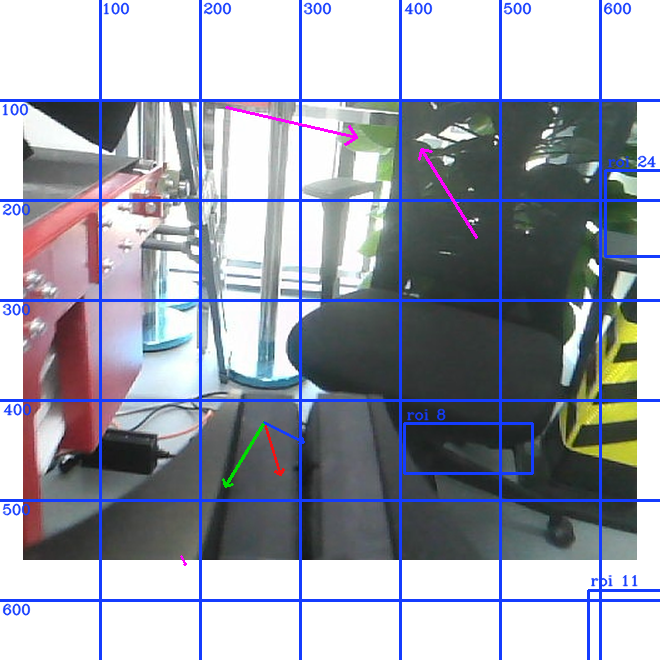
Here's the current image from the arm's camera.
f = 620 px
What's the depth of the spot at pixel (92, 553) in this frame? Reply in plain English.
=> 0.066 m or so.
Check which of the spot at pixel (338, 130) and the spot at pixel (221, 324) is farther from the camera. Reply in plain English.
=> Looks like the spot at pixel (338, 130).
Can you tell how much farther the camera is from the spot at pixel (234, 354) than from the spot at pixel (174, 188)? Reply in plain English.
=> Something like 0.954 m.
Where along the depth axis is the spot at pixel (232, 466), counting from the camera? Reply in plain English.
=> It's about 0.091 m away.
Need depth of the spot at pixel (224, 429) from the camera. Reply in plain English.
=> 0.100 m from the camera.
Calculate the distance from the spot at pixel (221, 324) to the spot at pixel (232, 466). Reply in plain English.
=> I'd say 1.512 m.
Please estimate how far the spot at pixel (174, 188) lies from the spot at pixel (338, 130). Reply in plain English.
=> It's about 1.149 m.
